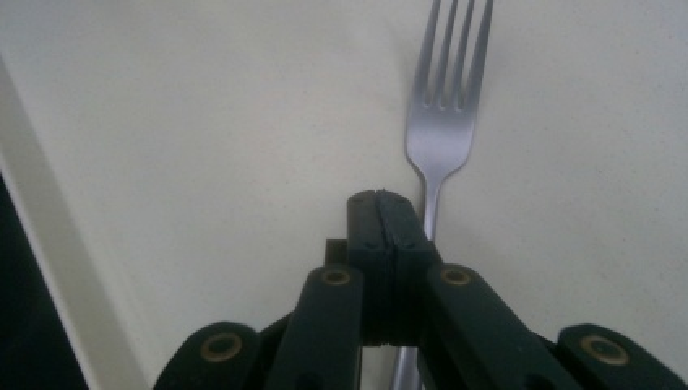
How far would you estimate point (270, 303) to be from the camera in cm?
12.3

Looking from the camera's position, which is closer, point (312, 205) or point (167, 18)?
point (312, 205)

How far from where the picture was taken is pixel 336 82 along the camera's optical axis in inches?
5.40

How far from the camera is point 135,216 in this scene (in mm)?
135

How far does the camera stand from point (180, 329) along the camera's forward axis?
0.125 metres

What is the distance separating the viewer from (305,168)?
13.2 centimetres

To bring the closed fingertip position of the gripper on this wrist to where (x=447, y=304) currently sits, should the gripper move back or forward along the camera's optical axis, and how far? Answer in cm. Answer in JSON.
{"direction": "back", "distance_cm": 4.9}

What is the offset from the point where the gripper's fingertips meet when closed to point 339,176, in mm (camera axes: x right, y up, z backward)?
(-10, 13, -17)

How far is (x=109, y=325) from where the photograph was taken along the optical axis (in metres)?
0.125

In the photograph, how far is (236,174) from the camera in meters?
0.134

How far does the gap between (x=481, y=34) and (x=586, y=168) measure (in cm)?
6.0

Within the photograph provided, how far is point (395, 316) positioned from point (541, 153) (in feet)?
0.280

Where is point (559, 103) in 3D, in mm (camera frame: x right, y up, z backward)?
(78, 33, -127)

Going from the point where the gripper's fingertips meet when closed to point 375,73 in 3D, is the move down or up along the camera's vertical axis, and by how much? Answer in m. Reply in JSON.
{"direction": "up", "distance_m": 0.053}

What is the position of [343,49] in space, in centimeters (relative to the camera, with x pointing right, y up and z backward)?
(0.0, 5.8, -14.0)

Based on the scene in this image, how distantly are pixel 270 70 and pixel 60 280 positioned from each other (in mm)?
108

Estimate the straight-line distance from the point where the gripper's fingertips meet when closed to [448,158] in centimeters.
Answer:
3.7

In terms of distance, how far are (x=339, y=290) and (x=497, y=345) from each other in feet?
0.093

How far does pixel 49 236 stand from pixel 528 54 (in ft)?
0.628

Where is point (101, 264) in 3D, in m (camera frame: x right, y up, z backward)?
(-0.092, -0.026, -0.132)

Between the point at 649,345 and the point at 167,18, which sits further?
the point at 167,18

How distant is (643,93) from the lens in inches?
4.93

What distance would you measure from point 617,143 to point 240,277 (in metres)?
0.141

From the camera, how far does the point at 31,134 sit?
5.74 inches
